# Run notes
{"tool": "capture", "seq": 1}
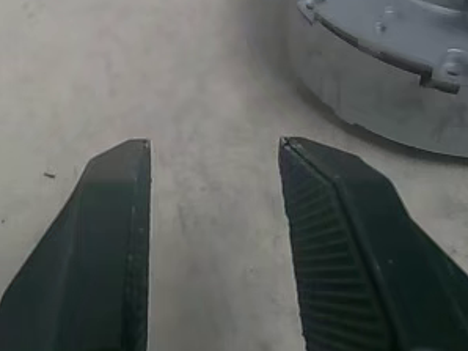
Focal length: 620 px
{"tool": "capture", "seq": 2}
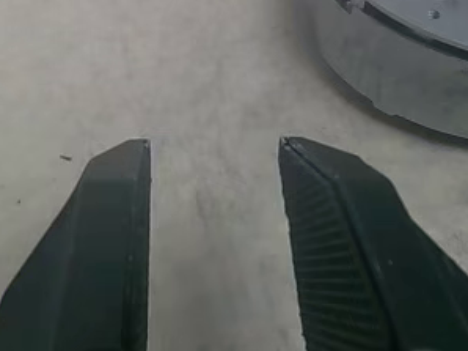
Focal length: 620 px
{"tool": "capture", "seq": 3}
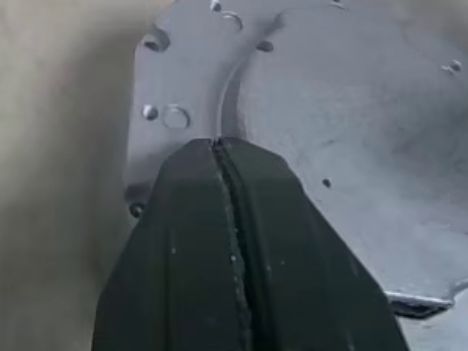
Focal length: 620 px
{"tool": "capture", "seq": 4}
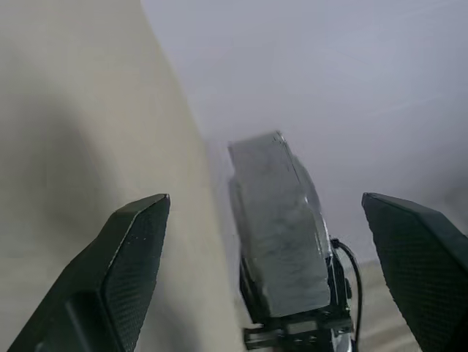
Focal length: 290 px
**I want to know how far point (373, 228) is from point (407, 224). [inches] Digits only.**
0.9

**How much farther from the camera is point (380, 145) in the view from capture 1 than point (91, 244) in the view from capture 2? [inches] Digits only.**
2.7

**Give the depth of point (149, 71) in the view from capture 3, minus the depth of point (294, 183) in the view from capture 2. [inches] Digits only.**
0.9

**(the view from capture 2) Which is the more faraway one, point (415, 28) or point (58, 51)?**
point (58, 51)

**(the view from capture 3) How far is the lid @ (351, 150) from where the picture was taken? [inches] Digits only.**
4.8

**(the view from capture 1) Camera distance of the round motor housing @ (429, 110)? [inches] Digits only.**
4.7

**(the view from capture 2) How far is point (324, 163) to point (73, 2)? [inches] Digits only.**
3.8

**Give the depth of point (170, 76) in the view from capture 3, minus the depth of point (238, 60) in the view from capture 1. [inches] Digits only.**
-1.2

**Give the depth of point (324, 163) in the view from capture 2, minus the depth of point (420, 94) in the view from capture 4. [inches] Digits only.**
-30.6

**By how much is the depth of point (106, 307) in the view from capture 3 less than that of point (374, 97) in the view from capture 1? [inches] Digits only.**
2.4

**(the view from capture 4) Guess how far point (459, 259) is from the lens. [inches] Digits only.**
2.4

